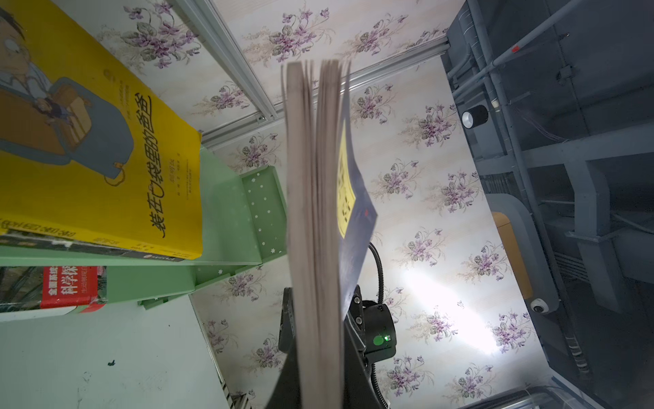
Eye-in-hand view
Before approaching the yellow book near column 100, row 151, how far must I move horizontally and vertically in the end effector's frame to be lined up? left by 0.153 m, up by 0.046 m
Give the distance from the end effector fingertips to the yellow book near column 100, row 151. 0.185 m
